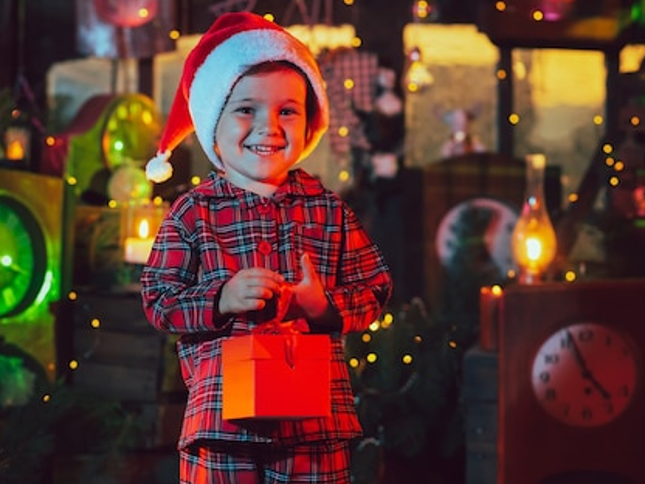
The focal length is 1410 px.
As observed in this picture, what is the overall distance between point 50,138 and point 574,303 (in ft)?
7.06

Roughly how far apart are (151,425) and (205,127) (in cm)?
204

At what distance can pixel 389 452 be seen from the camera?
489 cm

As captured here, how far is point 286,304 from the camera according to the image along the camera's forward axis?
2.73m

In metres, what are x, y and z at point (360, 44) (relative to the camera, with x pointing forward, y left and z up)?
(6.61, -0.18, 0.92)

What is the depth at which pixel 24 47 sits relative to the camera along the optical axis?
21.8 feet

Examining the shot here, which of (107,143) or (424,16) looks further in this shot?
(424,16)

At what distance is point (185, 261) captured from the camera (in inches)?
114

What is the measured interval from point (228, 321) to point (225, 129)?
1.34 ft

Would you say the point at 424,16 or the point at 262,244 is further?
the point at 424,16

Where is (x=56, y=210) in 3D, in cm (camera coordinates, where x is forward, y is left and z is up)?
(506, 96, 11)

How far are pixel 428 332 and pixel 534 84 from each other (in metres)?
1.94

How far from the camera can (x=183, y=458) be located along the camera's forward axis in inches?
114

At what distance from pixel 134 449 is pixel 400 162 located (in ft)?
7.58

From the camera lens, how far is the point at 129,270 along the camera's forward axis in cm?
512

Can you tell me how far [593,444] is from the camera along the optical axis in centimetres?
423

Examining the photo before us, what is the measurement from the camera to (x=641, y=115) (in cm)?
573

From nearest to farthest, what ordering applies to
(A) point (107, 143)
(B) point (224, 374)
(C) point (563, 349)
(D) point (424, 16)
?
(B) point (224, 374) < (C) point (563, 349) < (A) point (107, 143) < (D) point (424, 16)

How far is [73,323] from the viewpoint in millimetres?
5101

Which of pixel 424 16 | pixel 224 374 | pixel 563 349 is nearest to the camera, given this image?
pixel 224 374

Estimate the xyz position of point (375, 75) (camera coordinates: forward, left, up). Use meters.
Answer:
(6.42, -0.24, 0.76)

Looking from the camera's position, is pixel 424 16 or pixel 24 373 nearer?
pixel 24 373

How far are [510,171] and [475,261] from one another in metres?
0.46
